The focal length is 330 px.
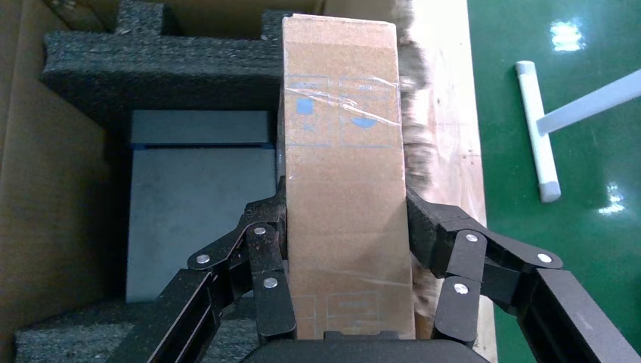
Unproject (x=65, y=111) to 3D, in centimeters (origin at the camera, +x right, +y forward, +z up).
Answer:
(-26.6, 33.8, 7.6)

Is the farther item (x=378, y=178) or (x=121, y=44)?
(x=121, y=44)

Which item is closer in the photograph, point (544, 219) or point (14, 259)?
point (14, 259)

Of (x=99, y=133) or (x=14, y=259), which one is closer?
(x=14, y=259)

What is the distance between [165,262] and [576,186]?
4.674ft

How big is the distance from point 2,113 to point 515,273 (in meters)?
0.37

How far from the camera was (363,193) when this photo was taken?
0.14 m

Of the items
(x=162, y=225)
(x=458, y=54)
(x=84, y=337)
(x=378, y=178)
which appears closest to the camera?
(x=378, y=178)

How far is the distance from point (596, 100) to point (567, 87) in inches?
14.69

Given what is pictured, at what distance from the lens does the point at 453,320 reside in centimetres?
7.8

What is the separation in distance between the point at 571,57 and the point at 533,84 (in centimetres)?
26.3

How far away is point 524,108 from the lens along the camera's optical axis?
1238 millimetres

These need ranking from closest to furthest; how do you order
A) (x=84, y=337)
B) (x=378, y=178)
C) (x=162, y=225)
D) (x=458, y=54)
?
(x=378, y=178) < (x=84, y=337) < (x=162, y=225) < (x=458, y=54)

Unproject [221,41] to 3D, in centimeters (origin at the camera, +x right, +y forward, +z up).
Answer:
(-9.8, 31.7, 13.8)

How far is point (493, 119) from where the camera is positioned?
1222 mm

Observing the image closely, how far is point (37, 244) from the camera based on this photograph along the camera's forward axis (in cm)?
29.5

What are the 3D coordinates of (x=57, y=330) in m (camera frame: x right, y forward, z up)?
(-0.214, 0.263, -0.118)

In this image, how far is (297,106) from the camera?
14.1cm

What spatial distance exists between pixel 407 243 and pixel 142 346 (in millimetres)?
101

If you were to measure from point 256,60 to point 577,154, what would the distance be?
1387mm

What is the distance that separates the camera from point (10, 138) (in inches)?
10.66

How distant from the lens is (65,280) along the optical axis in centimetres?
33.1

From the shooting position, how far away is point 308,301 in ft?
0.43
